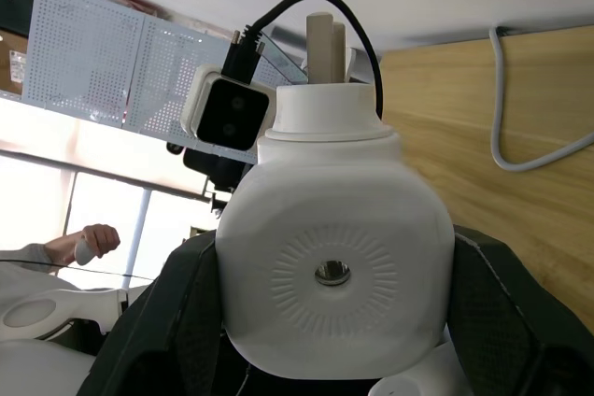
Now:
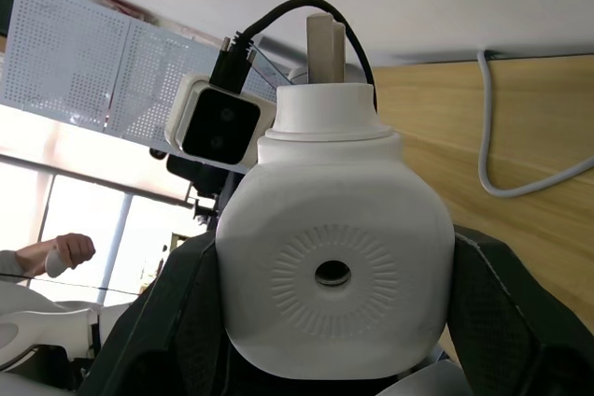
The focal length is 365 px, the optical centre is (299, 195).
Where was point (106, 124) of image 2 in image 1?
[124, 120]
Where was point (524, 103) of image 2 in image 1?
[536, 77]
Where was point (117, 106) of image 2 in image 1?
[134, 102]
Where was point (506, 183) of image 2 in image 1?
[519, 157]
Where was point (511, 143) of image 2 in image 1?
[523, 118]
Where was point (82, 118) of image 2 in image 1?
[101, 114]
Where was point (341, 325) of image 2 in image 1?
moved
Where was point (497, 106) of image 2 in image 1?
[509, 82]
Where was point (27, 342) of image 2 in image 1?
[64, 316]
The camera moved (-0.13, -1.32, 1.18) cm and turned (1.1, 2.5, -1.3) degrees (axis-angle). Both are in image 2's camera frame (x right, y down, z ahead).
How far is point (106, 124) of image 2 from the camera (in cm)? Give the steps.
Match in image 1: (124, 120)
Lens distortion: small
With the camera's turn undone = (124, 120) rotated by (-1.1, -2.5, 1.3) degrees = (106, 121)
Shift in y = 121 − 124 = -3 px, too small to triangulate
Depth ≈ 149.2 cm
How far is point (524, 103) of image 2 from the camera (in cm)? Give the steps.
Match in image 1: (536, 77)
Lens distortion: small
With the camera's turn undone = (536, 77) rotated by (-1.1, -2.5, 1.3) degrees = (515, 93)
Shift in y = 93 − 103 = -10 px
Pixels from centre = 93 − 195 = -102 px
Depth = (focal length × move down − pixels from centre × move ahead) / shift = (365 × (-1.32) − (-102) × 1.18) / (-10) = (-481.8 − (-120.36)) / (-10) = -361.44 / (-10) = 36.1 cm
